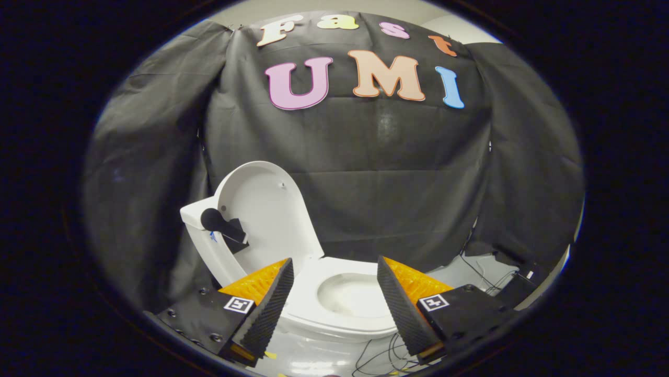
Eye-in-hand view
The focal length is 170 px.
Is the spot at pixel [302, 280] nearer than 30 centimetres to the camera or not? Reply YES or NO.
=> NO.
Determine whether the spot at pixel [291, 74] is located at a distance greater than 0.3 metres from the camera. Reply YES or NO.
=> YES.
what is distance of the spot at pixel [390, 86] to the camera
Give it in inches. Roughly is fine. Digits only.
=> 23
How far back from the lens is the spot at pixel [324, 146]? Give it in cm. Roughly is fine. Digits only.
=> 72
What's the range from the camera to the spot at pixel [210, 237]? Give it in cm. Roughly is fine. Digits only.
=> 28
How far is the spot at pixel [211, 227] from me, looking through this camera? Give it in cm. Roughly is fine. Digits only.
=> 24
